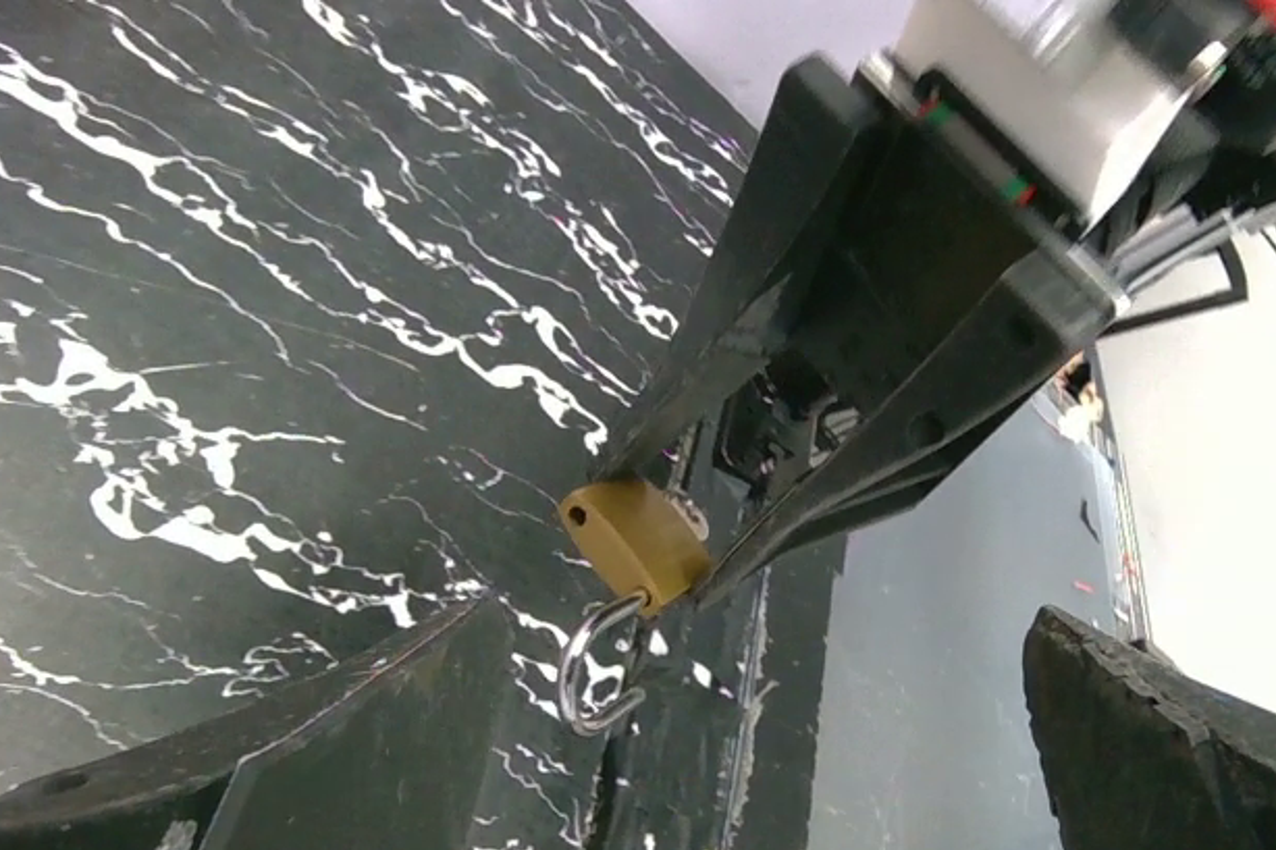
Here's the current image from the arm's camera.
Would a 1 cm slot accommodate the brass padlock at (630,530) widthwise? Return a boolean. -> False
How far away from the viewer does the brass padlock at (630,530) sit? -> 22.6 cm
